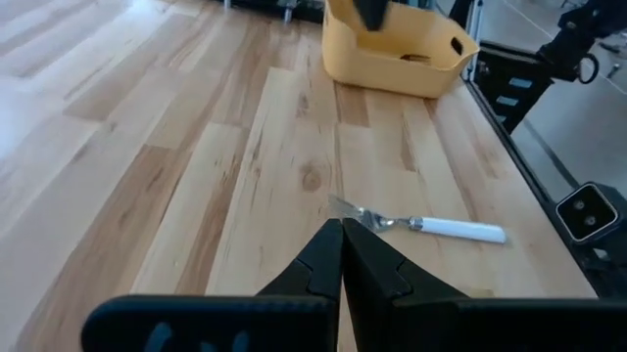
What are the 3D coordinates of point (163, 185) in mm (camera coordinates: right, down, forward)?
(-123, 5, 254)

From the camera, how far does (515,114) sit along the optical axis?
685 mm

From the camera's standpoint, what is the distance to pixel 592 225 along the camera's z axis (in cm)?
28.3

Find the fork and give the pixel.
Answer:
(421, 224)

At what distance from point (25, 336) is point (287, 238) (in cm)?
15.7

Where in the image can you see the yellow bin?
[397,59]

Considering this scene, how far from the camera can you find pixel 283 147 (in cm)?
31.8

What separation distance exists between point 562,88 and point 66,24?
3.86m

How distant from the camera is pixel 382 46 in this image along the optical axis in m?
0.52

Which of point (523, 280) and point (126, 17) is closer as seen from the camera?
point (523, 280)

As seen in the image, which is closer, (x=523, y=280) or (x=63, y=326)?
(x=63, y=326)

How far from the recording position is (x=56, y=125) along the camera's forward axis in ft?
0.90

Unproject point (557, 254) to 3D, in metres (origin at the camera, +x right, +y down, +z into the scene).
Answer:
(0.225, 0.071, 0.292)

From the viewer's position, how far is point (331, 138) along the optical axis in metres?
0.34

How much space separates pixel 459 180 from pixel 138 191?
30.8cm

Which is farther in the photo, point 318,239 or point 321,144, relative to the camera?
point 321,144

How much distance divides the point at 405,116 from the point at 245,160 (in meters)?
0.22

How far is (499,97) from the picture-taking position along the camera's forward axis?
0.66 meters

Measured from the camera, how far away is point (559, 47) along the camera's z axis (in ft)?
2.04
